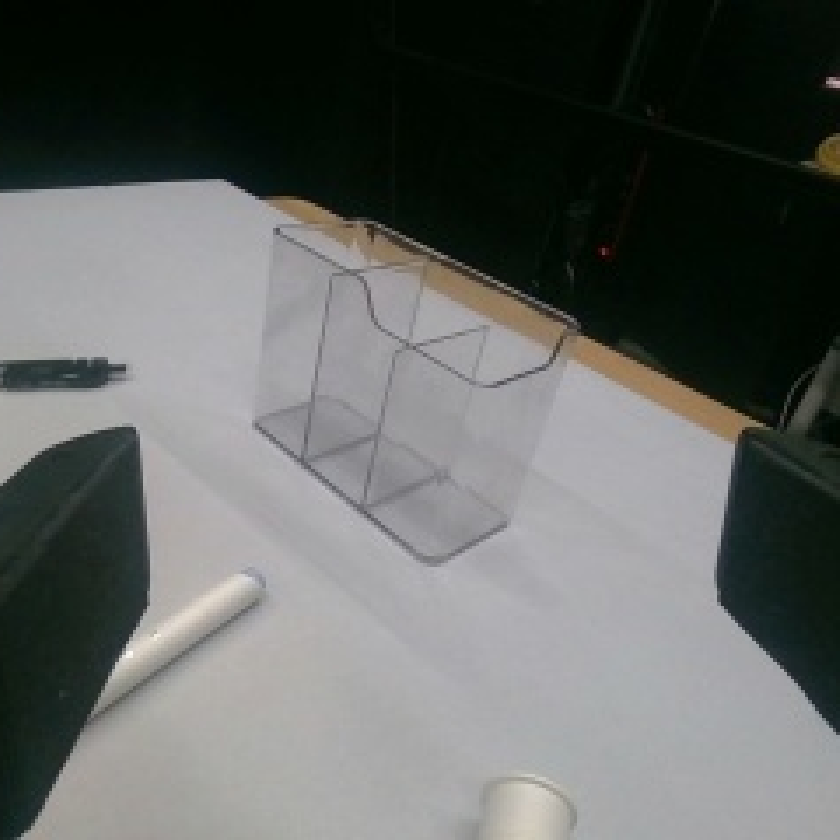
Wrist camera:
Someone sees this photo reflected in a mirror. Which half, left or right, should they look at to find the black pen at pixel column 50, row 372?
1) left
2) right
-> 2
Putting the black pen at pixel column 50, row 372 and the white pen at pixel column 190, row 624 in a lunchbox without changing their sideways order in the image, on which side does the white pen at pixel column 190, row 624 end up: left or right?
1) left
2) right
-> 2
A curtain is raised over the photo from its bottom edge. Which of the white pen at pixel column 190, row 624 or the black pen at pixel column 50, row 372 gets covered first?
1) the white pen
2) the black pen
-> 1
